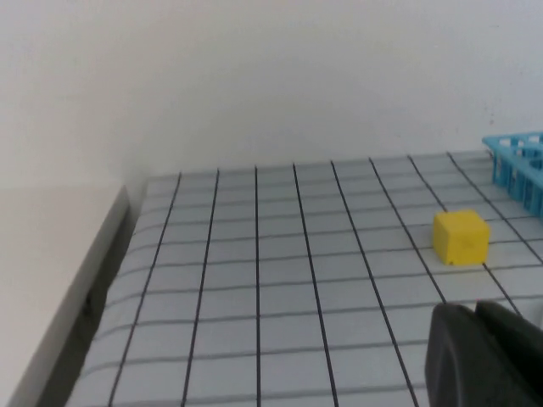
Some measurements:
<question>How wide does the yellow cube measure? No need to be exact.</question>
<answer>roughly 5 cm</answer>
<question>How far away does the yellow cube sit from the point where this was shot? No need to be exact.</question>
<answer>roughly 46 cm</answer>
